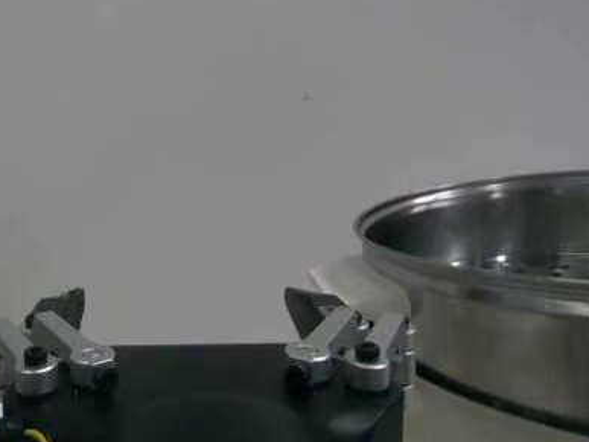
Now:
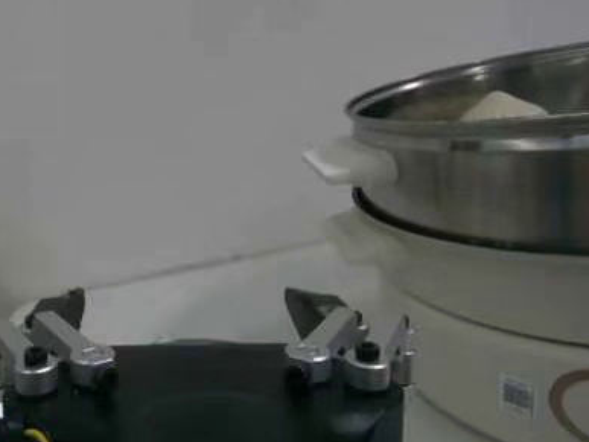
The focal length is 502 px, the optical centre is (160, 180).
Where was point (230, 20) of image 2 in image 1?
[242, 113]
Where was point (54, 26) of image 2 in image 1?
[65, 107]
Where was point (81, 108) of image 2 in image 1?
[86, 190]
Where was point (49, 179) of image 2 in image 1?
[47, 259]
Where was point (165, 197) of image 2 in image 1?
[165, 286]
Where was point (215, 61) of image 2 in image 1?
[224, 152]
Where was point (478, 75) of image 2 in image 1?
[496, 192]
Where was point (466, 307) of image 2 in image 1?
out of view
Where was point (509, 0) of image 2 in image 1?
[525, 111]
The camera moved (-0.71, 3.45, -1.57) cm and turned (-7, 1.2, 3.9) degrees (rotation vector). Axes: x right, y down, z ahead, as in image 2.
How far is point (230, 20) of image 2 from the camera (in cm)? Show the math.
Match in image 1: (242, 113)
Lens distortion: small
Corrected for the turn = (242, 113) rotated by (7, -1.2, -3.9) degrees = (226, 44)
Disparity in y = 44 - 20 = 24 px
Pixels from centre = 44 - 180 = -136 px
Depth = (focal length · move down - pixels from centre · move ahead) / disparity = (502 · 3.45 - (-136) · (-1.57)) / 24 = (1731.9 - 213.52) / 24 = 1518.38 / 24 = 63.3 cm
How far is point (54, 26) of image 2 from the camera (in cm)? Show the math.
Match in image 1: (65, 107)
Lens distortion: small
Corrected for the turn = (65, 107) rotated by (7, -1.2, -3.9) degrees = (45, 50)
Disparity in y = 50 - 26 = 24 px
Pixels from centre = 50 - 180 = -130 px
Depth = (focal length · move down - pixels from centre · move ahead) / disparity = (502 · 3.45 - (-130) · (-1.57)) / 24 = (1731.9 - 204.1) / 24 = 1527.8 / 24 = 63.7 cm
